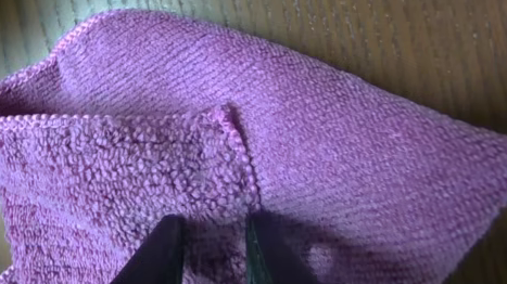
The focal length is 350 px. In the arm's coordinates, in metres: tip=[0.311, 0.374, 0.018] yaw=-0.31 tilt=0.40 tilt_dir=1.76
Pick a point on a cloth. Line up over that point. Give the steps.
Cloth: pixel (173, 117)
Where the gripper would land: (211, 234)
Gap right in the image ~ -0.011 m
Gap up in the image ~ 0.032 m
Image right, in the arm's axes = (cos(yaw), sin(yaw)) = (cos(-0.31), sin(-0.31)) = (0.952, -0.305)
Image up, in the arm's axes = (-sin(yaw), cos(yaw)) = (0.305, 0.952)
Move = gap right * image right + gap up * image up = -0.011 * (0.952, -0.305) + 0.032 * (0.305, 0.952) = (-0.001, 0.034) m
New position = tip + move = (0.311, 0.374) + (-0.001, 0.034) = (0.310, 0.408) m
Length of the move = sqrt((-0.001)**2 + 0.034**2) = 0.034 m
Lined up before moving (within 0.02 m)? 0.034 >= 0.02, so no
